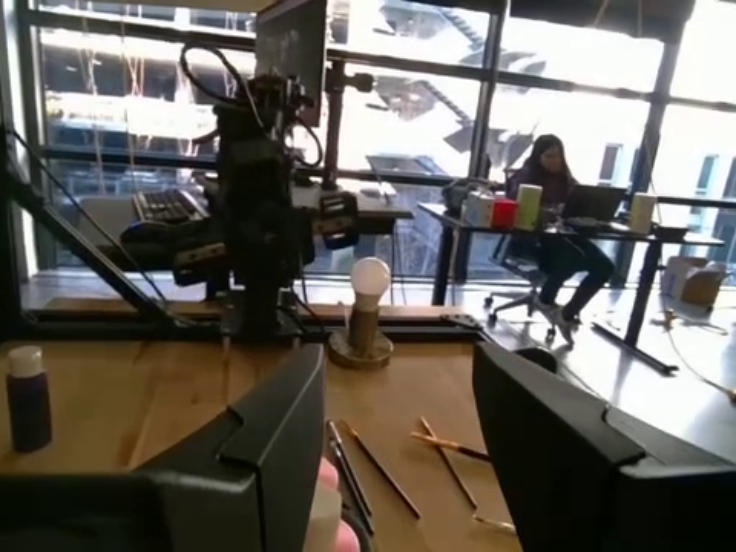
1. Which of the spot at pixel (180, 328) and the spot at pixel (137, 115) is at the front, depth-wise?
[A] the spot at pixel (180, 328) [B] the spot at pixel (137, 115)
[A]
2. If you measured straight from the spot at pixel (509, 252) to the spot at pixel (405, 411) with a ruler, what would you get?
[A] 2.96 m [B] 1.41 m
[A]
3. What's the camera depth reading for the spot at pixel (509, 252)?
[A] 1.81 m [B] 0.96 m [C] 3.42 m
[C]
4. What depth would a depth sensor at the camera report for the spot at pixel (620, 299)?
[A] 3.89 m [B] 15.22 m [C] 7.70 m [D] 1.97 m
[A]
